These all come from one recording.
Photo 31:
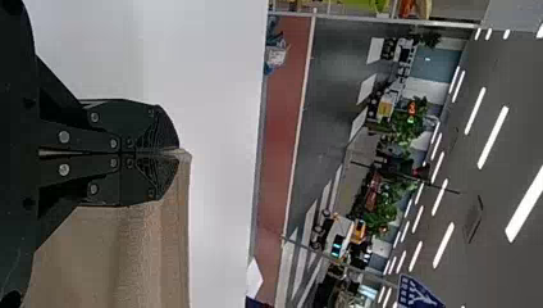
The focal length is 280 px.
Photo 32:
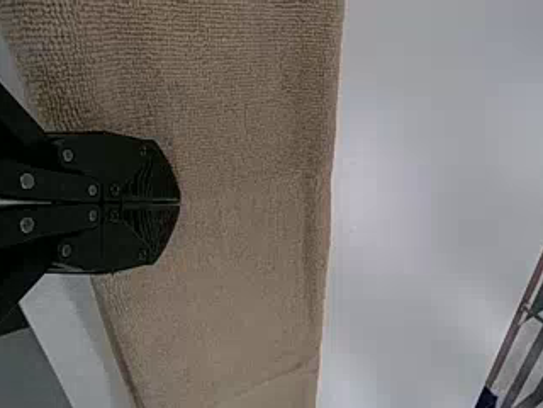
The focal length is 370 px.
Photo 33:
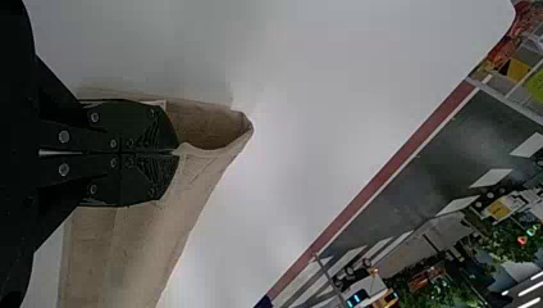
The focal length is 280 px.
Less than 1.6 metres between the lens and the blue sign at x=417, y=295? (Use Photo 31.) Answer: nope
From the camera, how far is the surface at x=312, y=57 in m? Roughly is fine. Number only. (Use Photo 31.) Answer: 3.1
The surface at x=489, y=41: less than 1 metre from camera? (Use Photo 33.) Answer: yep
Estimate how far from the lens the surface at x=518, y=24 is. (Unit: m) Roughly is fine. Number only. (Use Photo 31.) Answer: 1.1
